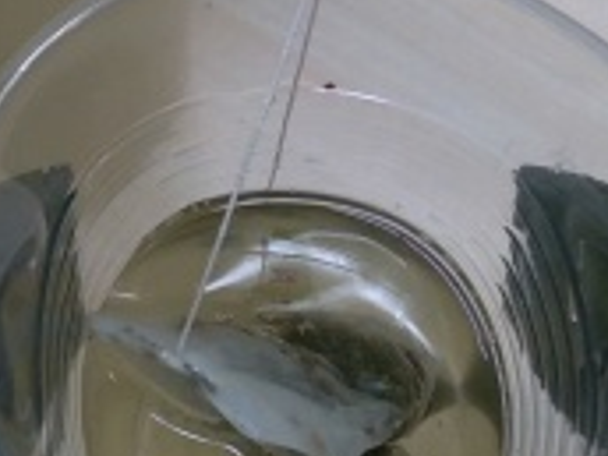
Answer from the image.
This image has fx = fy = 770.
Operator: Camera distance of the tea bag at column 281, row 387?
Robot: 13.3cm.
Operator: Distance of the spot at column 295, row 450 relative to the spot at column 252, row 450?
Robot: 0.7cm.
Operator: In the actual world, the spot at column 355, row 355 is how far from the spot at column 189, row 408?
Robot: 3.1cm.
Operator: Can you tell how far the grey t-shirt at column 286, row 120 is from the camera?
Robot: I don't see any grey t-shirt in this image.
